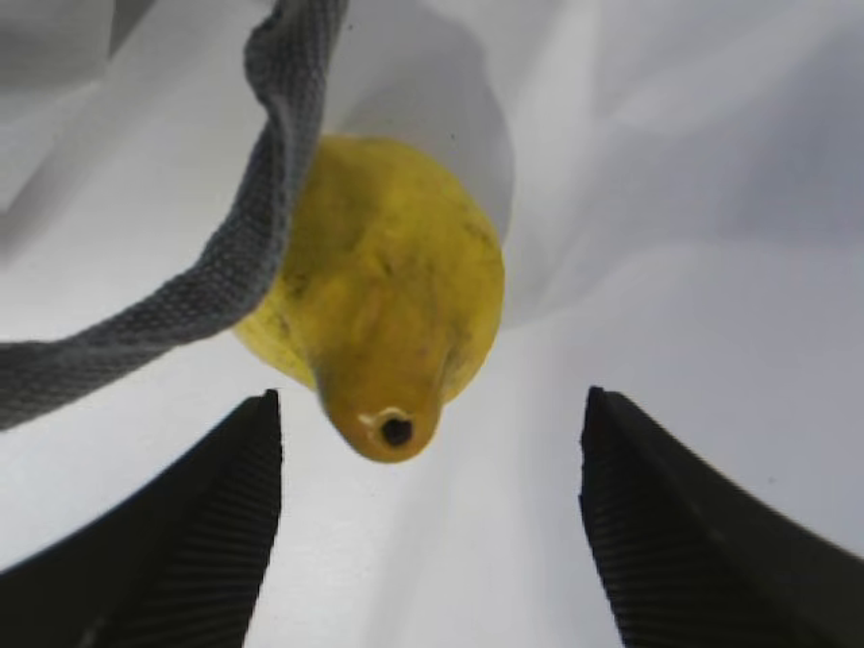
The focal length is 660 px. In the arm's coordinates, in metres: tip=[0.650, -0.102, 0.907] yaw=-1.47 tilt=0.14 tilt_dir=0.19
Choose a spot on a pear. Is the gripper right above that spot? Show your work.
Pear: pixel (384, 297)
Where the gripper would land: (428, 438)
Error right in the picture: about -0.009 m
Error up in the picture: about 0.022 m
Picture right, in the arm's axes = (cos(yaw), sin(yaw)) = (cos(-1.47), sin(-1.47)) = (0.101, -0.995)
Picture up, in the arm's axes = (-sin(yaw), cos(yaw)) = (0.995, 0.101)
Move = error right * picture right + error up * picture up = -0.009 * (0.101, -0.995) + 0.022 * (0.995, 0.101) = (0.021, 0.011) m
Target = tip + move = (0.650, -0.102) + (0.021, 0.011) = (0.671, -0.091) m
Length of the move = sqrt(0.021^2 + 0.011^2) = 0.024 m
Lined up (within 0.02 m)? 0.024 >= 0.02, so no
